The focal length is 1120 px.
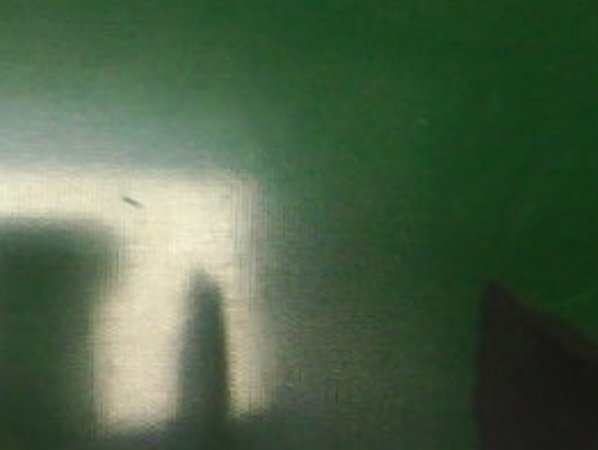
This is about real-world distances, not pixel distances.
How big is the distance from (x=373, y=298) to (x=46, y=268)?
2.71 inches

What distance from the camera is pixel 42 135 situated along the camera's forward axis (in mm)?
227

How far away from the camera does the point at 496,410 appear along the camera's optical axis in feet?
0.389

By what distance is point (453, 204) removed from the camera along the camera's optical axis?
245 mm

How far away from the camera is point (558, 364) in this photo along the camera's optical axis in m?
0.104

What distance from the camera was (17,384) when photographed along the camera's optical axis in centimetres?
22.5

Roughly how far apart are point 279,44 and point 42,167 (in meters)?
0.057

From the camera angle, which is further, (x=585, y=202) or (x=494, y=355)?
(x=585, y=202)

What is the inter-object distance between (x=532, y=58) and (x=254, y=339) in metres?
0.087

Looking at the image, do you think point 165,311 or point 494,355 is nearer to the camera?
point 494,355

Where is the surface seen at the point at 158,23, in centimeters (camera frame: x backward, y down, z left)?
(-23.3, -4.2, 3.0)

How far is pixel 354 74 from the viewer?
0.792 feet

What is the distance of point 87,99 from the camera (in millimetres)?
229

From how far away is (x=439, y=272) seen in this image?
245mm

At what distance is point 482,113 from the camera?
0.811ft

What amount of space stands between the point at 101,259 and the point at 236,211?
0.030 metres

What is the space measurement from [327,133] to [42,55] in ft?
0.206

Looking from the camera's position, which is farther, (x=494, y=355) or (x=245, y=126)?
(x=245, y=126)

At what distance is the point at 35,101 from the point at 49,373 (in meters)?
0.056

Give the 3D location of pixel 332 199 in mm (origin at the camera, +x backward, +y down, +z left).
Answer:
(-240, -5, -7)

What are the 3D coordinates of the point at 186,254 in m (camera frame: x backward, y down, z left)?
(-0.233, 0.006, 0.024)
